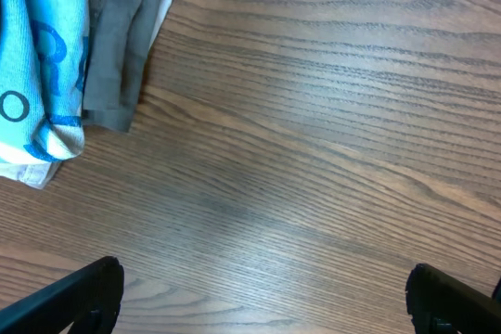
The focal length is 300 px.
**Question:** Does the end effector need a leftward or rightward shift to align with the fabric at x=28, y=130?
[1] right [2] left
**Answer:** 2

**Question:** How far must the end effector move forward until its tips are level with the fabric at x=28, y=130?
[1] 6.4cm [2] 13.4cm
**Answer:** 1

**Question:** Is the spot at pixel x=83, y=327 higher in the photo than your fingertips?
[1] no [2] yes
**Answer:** 1

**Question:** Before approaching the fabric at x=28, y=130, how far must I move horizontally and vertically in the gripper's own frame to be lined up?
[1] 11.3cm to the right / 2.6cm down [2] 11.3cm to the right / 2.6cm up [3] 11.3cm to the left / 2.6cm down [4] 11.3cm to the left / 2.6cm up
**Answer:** 4

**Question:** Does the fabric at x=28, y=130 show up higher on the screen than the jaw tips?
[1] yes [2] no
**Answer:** 1

